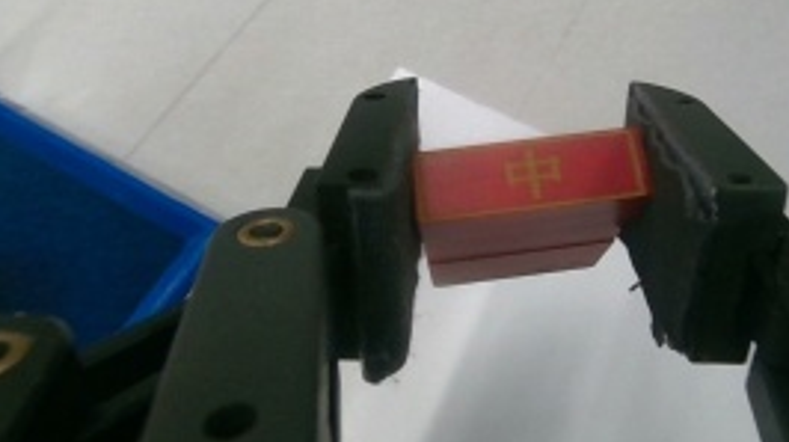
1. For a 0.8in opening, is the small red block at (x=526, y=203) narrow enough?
No
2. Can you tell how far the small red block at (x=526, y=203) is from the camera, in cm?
9.7
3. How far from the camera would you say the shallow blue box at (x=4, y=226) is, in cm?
15.7
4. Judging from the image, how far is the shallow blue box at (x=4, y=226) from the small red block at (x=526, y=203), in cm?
13.7
